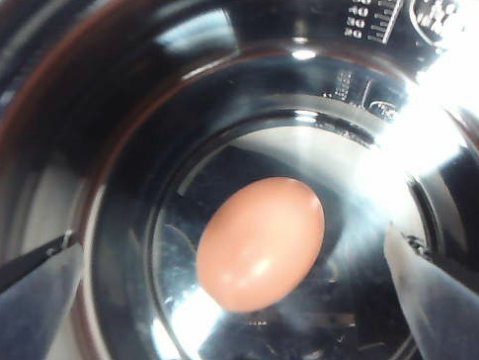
Give your best guess for how wide the brown egg near (262, 240) is. Give it in cm.
about 5.5 centimeters
